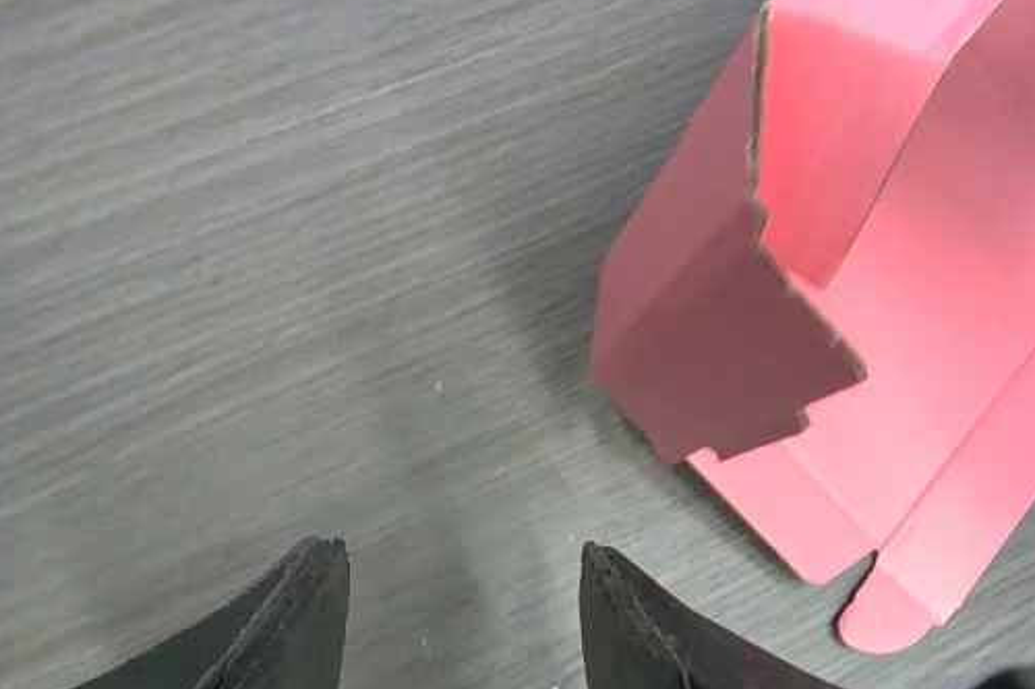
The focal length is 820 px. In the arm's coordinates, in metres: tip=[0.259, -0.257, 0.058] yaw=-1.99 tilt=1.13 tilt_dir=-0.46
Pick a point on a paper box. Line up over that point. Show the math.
Paper box: at (872, 303)
Going straight down, the gripper lands at: (446, 590)
Gap right in the image ≈ 0.113 m
Gap up in the image ≈ 0.076 m
Image right, in the arm's axes = (cos(yaw), sin(yaw)) = (cos(-1.99), sin(-1.99)) = (-0.407, -0.913)
Image up, in the arm's axes = (-sin(yaw), cos(yaw)) = (0.913, -0.407)
Move = gap right × image right + gap up × image up = 0.113 × (-0.407, -0.913) + 0.076 × (0.913, -0.407) = (0.023, -0.134) m
Goal = tip + move = (0.259, -0.257) + (0.023, -0.134) = (0.282, -0.391) m
Distance to move = √(0.023² + (-0.134)²) = 0.136 m
Lined up before the move (within 0.02 m)? 0.136 ≥ 0.02, so no
